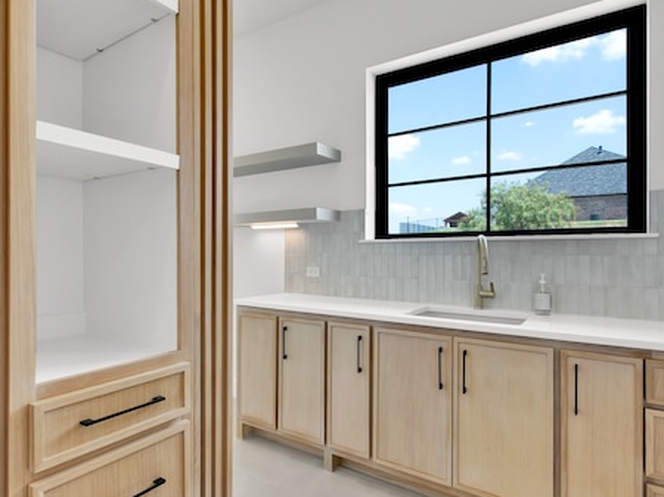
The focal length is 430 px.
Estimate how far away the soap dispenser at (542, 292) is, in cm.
224.6
